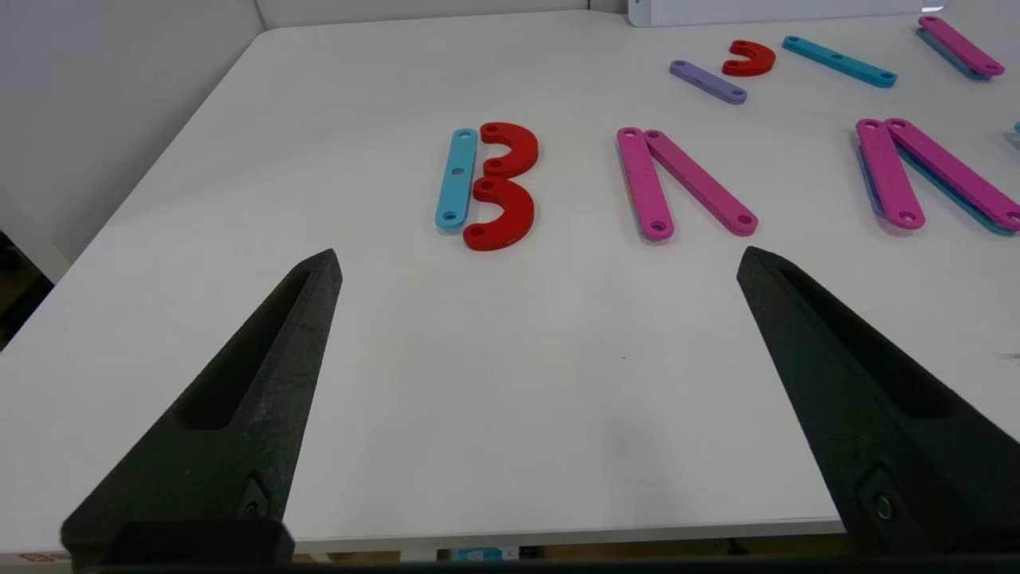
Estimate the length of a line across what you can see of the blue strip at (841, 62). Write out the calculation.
Real size ≈ 10.7 cm
Edge pixels: (784, 41), (894, 83)
Size in the image = sqrt((894 - 784)^2 + (83 - 41)^2) = 118 px
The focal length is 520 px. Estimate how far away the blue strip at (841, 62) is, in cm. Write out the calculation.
Distance = focal length * real size / size in the image = 520 * 10.7 / 118 = 47.2 cm
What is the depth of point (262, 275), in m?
0.33
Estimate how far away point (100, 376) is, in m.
0.28
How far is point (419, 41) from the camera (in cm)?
57.3
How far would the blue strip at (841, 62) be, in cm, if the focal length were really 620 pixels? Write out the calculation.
Distance = focal length * real size / size in the image = 620 * 10.7 / 118 = 56.2 cm
